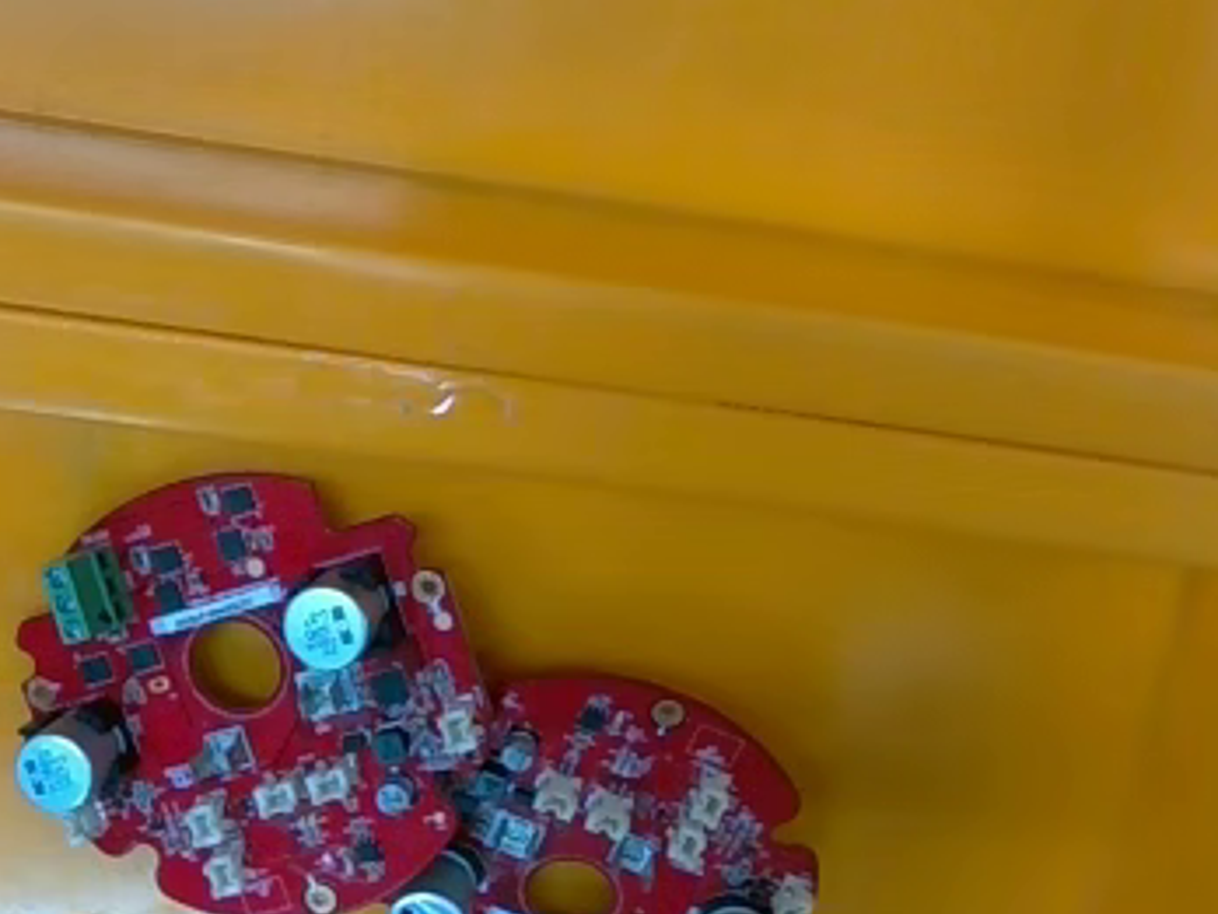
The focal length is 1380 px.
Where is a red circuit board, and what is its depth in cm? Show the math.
Pixel: (295, 803)
Endpoints: (172, 484), (338, 911)
Size in pixels = sqrt((338 - 172)^2 + (911 - 484)^2) = 458 px
Actual size: about 9.1 cm
Distance from the camera = focal length * actual size / size in pixels = 1380 * 9.1 / 458 = 27.4 cm
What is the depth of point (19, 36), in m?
0.24
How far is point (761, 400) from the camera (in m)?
0.20
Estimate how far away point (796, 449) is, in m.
0.20
